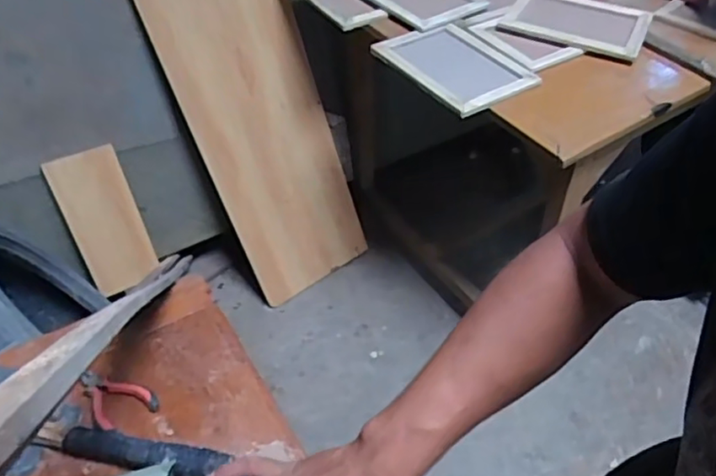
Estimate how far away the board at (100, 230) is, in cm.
149.9
